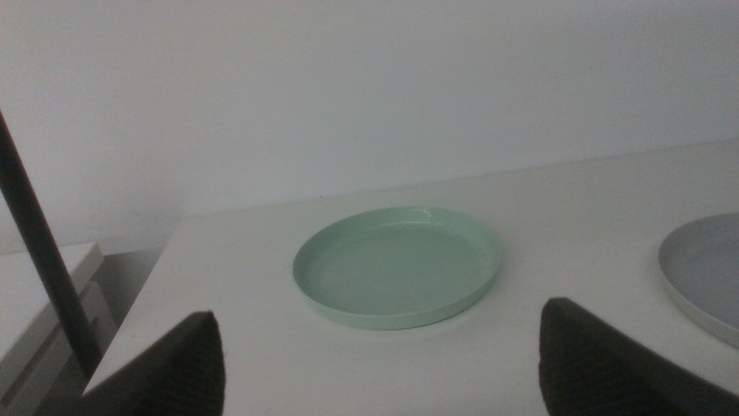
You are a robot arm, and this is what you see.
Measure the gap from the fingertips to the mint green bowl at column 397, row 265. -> About 35.2cm.
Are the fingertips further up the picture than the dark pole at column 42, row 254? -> No.
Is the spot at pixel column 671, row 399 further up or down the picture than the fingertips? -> Down.
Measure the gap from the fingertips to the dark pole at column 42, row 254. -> About 36.7cm.
